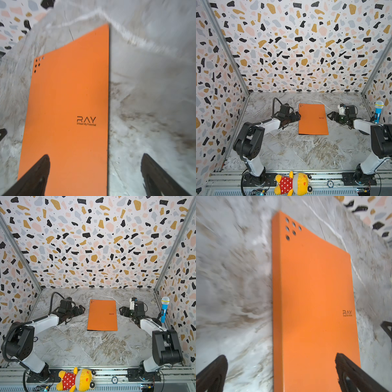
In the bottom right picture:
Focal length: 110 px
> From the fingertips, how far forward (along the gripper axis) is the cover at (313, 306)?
3.9 in.
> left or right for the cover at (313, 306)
Right.
